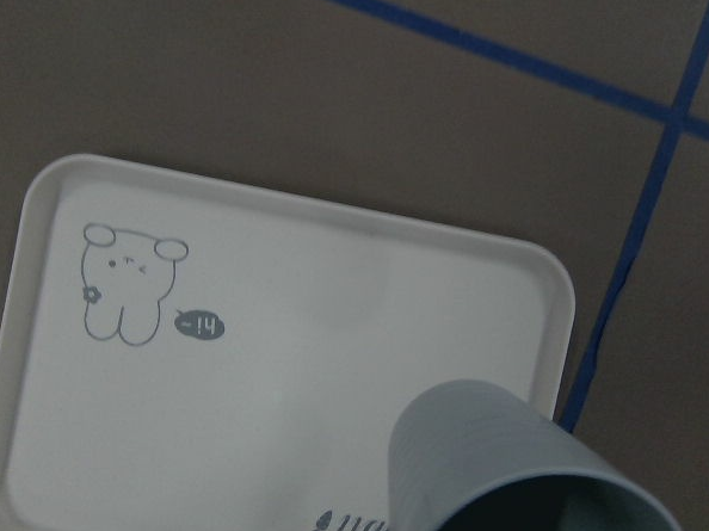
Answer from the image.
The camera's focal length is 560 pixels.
Query: How far is the point at (x=221, y=449) from where the picture was taken? Roughly is fine.
Result: About 34 cm.
Query: What is the depth value of the point at (x=530, y=321)? Roughly is fine.
Result: Roughly 34 cm.
Query: I'm checking: the point at (x=99, y=511) further than 20 cm from the camera? True or false?
Result: True.
Query: What distance separates the point at (x=306, y=350) from the camera? Roughly is fine.
Result: Approximately 34 cm.
Query: Depth estimate for the point at (x=68, y=303), please. Roughly is fine.
Result: It's about 34 cm away.
Query: the point at (x=555, y=78) further than 20 cm from cam
True or false?
Result: True.
Query: What's the 3D distance the point at (x=68, y=303) to the point at (x=221, y=449)? Roughly is fine.
Result: 13 cm or so.
